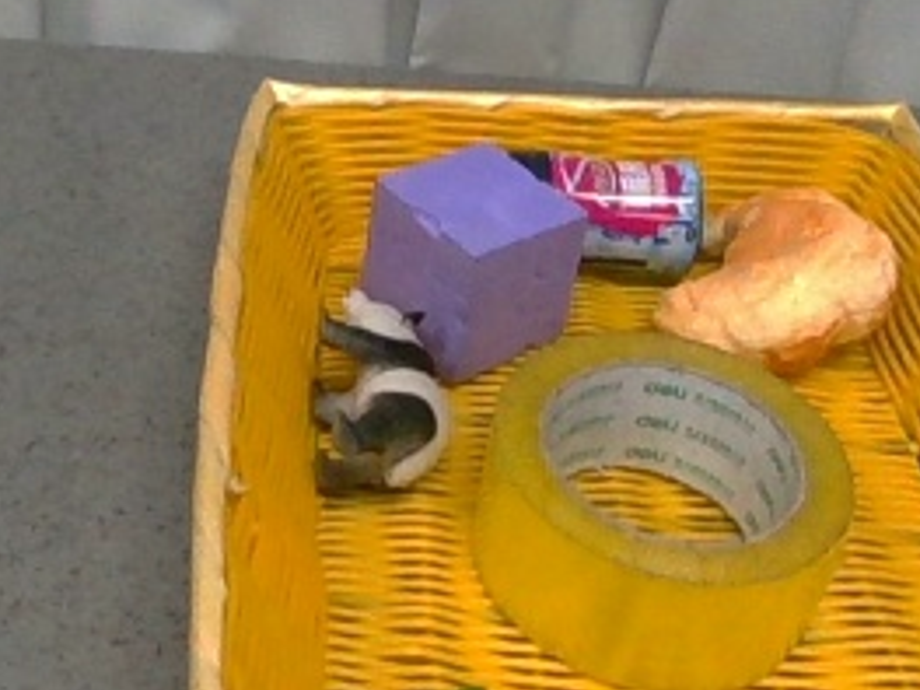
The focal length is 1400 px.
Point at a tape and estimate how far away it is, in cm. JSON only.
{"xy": [652, 611], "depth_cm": 39.6}
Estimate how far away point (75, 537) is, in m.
0.463
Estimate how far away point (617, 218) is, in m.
0.562
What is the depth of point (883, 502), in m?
0.488
